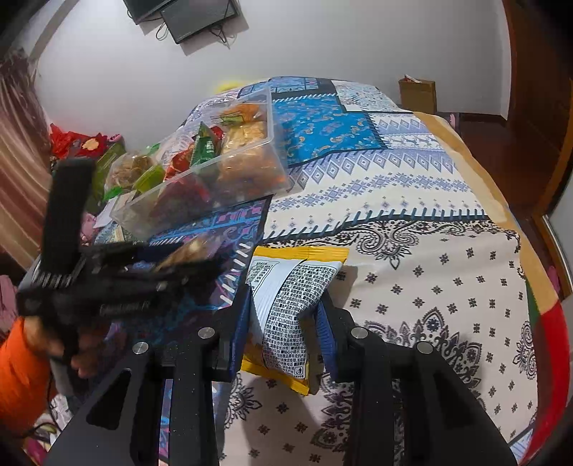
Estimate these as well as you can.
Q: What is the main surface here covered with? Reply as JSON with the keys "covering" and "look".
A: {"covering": "patterned fabric", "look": "mostly white with dark and blue patterns"}
Q: Depth of the spot at <399, 238> from the viewer? Reply in plain English.
A: 14.0 cm from the camera.
Q: How much distance lies between the spot at <399, 238> and the spot near <287, 305>, point to point? Reply in plain English.
A: Approximately 9.5 cm.
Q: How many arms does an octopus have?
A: An octopus has eight arms.
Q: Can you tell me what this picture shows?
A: A black gripper is near a shiny silver packet with yellow ends on a patterned cloth, with a clear bin full of colourful packets behind it and a person's orange sleeve at the left.
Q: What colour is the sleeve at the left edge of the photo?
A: The sleeve is bright orange.
